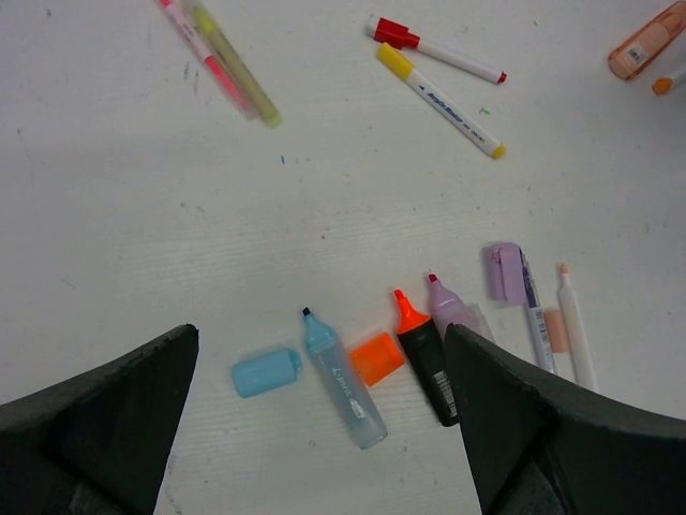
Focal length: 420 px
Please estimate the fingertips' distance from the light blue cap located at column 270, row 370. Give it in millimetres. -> ~139 millimetres
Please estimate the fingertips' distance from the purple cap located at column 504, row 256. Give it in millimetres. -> ~189 millimetres
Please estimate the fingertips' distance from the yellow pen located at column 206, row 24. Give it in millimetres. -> ~267 millimetres
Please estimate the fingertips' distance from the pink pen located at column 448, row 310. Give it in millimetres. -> ~162 millimetres
